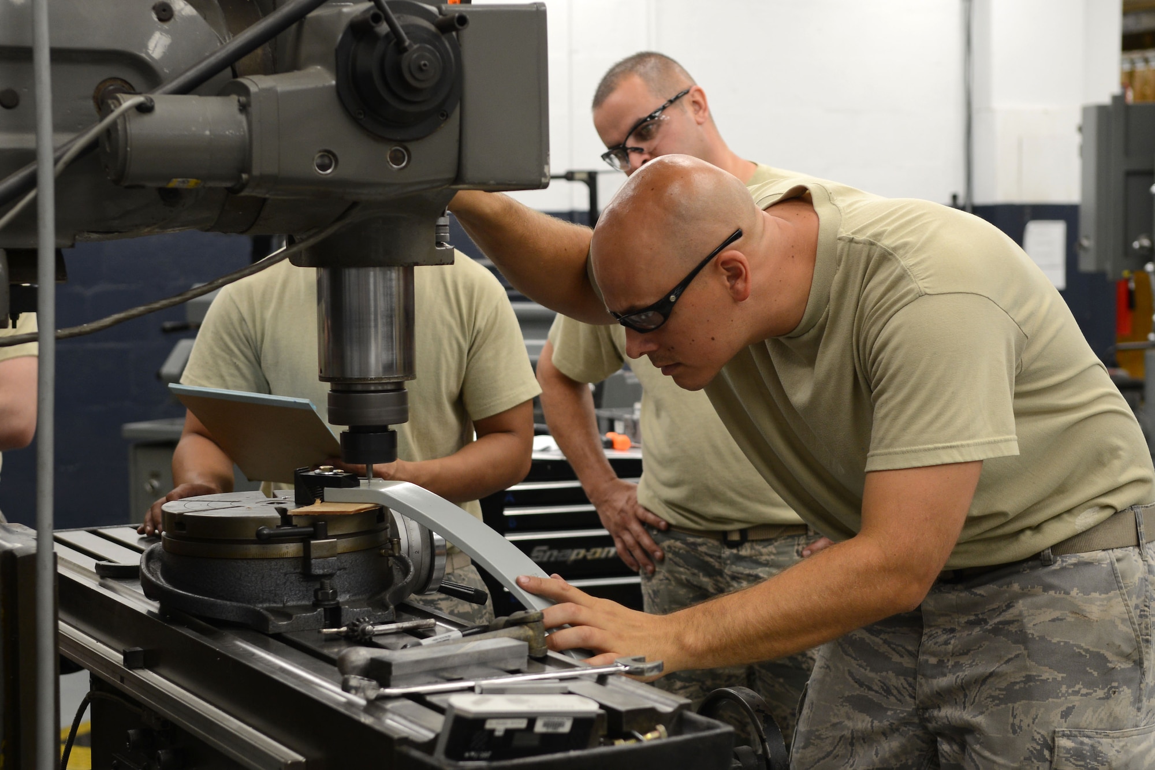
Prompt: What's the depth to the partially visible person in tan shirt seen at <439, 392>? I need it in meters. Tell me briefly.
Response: Close to 2.51 m.

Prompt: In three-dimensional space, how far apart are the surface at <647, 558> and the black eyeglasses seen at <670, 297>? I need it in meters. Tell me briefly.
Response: Close to 1.04 m.

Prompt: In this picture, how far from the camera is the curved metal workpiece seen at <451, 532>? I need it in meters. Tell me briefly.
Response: 1.73 m from the camera.

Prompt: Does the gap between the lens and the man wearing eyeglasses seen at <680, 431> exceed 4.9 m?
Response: nope

